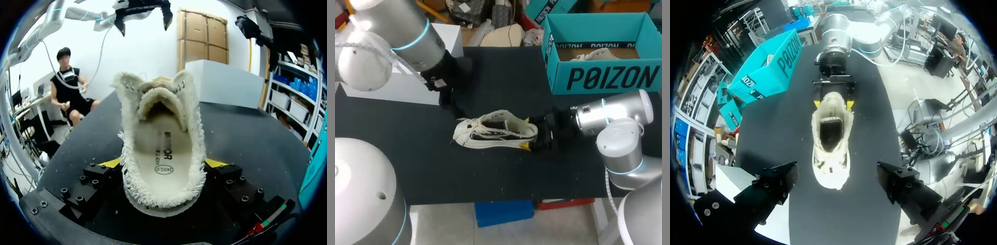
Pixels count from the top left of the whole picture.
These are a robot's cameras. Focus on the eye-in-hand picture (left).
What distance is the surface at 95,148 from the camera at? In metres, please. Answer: The depth is 0.140 m.
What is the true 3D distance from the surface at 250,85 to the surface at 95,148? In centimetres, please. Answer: I'd say 49.8 cm.
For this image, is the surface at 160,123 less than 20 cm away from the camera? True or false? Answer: True.
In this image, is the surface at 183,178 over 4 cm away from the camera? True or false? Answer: True.
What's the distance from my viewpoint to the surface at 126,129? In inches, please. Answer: 3.6 in from the camera.
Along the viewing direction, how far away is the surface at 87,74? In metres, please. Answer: That's 1.295 m.
